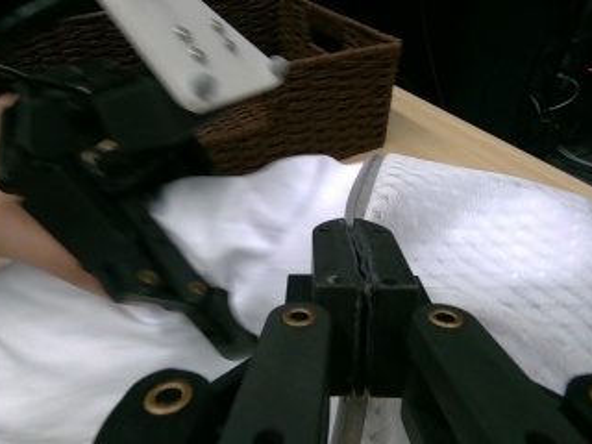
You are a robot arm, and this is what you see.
Farther one, the spot at pixel (439, 124) or the spot at pixel (254, 256)?
The spot at pixel (439, 124)
Which of the spot at pixel (518, 60) or the spot at pixel (47, 256) is the shorter distance from the camera?
The spot at pixel (47, 256)
Would you say the spot at pixel (226, 252) or the spot at pixel (461, 130) is farther from the camera?
The spot at pixel (461, 130)
